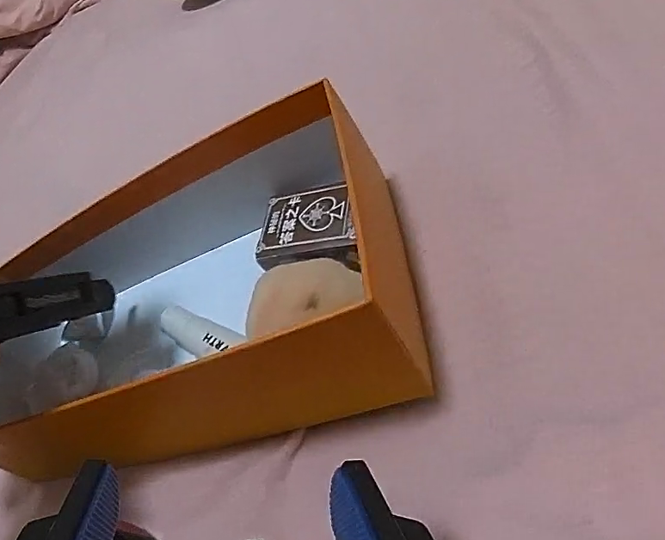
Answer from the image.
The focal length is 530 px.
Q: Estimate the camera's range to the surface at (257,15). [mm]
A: 466
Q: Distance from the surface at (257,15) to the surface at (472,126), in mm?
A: 297
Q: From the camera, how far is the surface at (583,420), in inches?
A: 6.5
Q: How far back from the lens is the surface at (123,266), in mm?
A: 287
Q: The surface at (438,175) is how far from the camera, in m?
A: 0.256
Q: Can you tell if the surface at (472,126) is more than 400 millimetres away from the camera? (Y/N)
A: N
